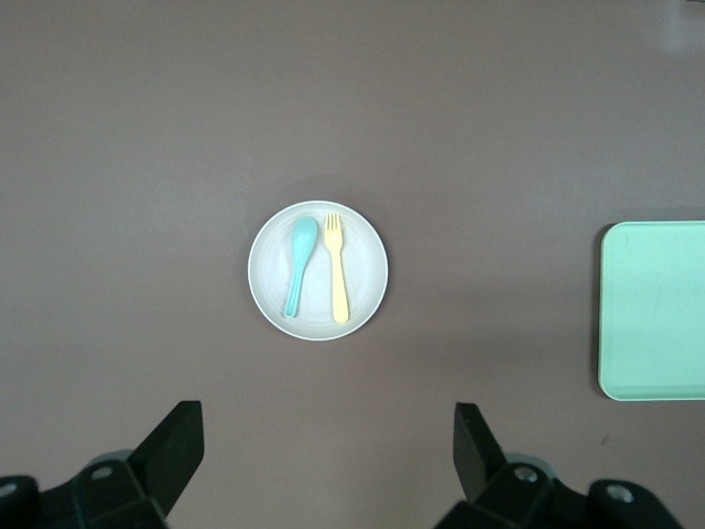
(1) Estimate the camera's range to pixel (488, 367). Measure in inches. Tell me briefly.
Solution: Close to 25.3 in.
(2) The fork — depth? Measure in inches. Tell me briefly.
Solution: About 24.5 in from the camera.
